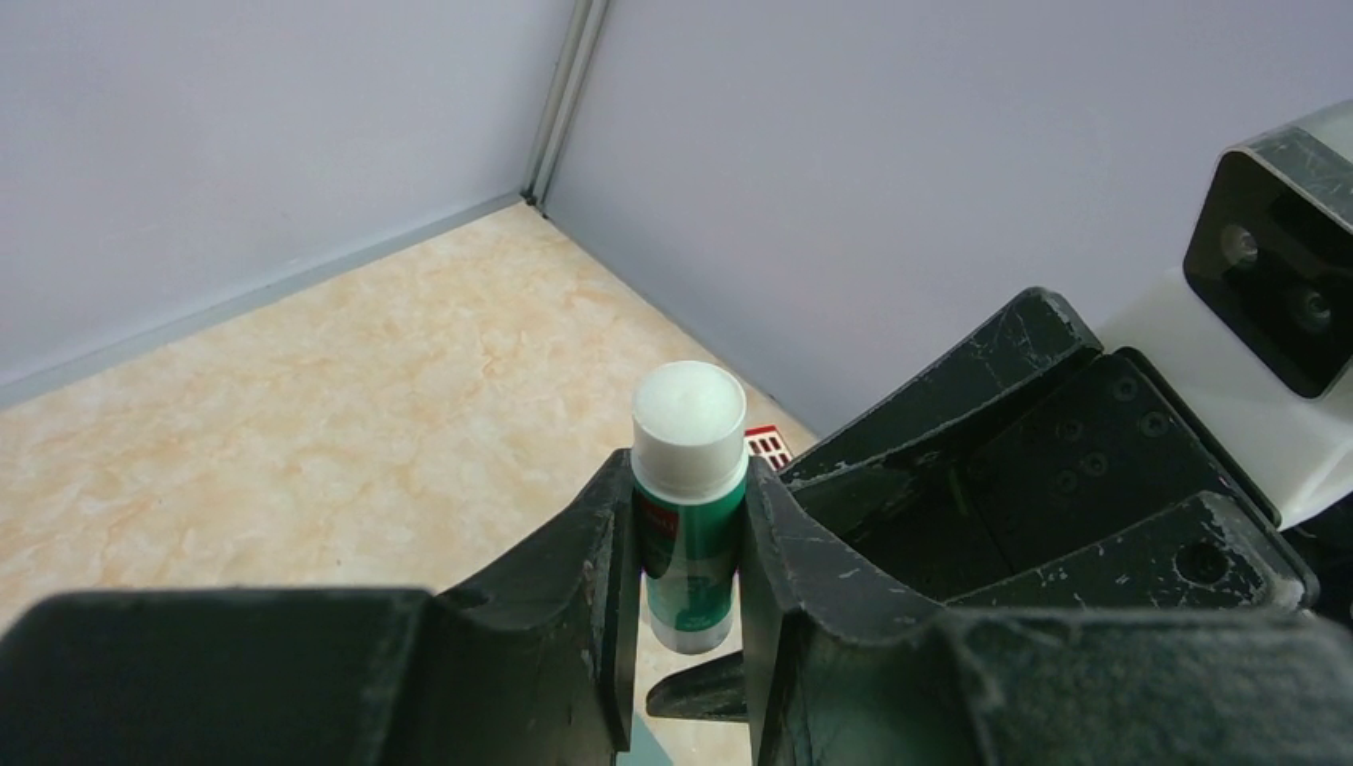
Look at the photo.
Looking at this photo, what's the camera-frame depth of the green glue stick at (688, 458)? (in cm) 10.5cm
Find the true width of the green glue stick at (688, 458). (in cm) 1.7cm
